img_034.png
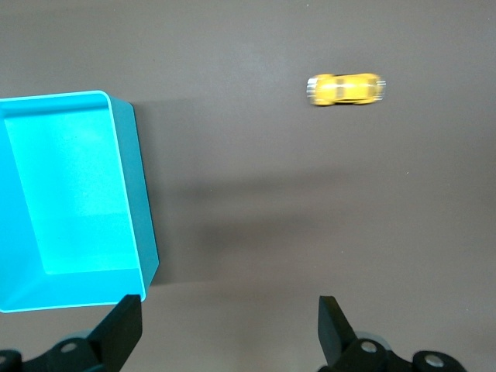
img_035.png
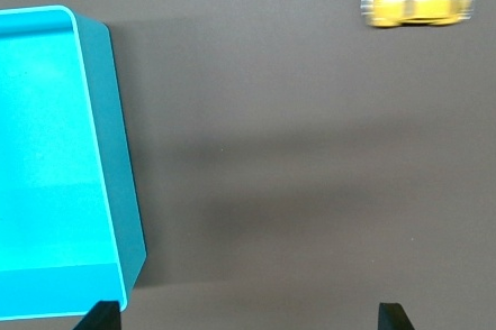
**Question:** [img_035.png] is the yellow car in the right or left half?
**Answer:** Right.

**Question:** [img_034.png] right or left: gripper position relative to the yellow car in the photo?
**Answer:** Left.

